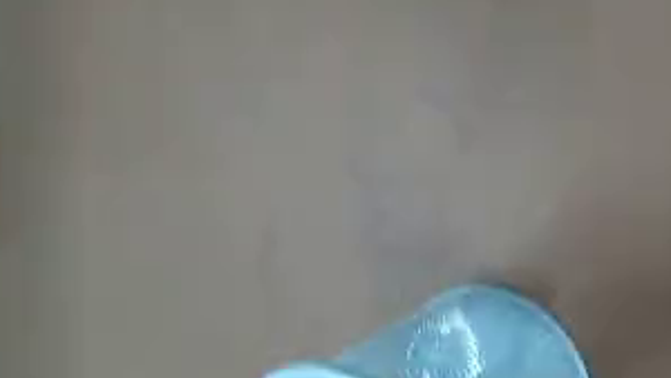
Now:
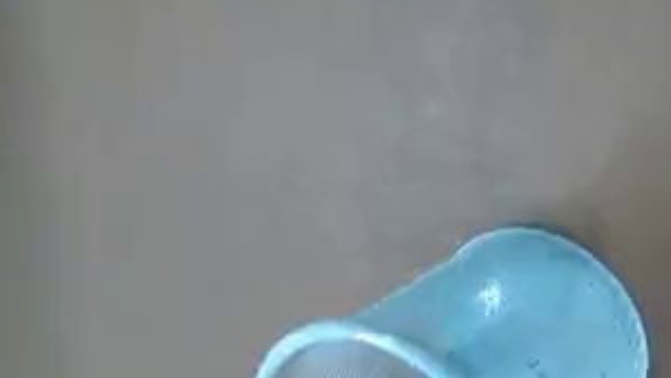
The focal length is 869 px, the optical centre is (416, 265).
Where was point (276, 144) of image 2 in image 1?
[261, 229]
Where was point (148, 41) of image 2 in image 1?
[150, 140]
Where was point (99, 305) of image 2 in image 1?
[104, 376]
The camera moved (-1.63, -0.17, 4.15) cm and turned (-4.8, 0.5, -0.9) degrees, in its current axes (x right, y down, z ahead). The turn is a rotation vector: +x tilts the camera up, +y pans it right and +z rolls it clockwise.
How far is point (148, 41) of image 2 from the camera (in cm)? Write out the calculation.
In image 1: (150, 140)
Lens distortion: small
Corrected for the turn = (150, 140) rotated by (4.8, -0.5, 0.9) degrees = (140, 60)
Shift in y = 60 - 41 = 19 px
Pixels from centre = 60 - 265 = -205 px
Depth = (focal length × move down - pixels from centre × move ahead) / shift = (869 × (-0.17) - (-205) × 4.15) / 19 = (-147.73 - (-850.75)) / 19 = 703.02 / 19 = 37.0 cm
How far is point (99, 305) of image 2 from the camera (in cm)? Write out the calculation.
In image 1: (104, 376)
Lens distortion: small
Corrected for the turn = (104, 376) rotated by (4.8, -0.5, 0.9) degrees = (96, 298)
Shift in y = 298 - 305 = -7 px, too small to triangulate
Depth ≈ 44.5 cm
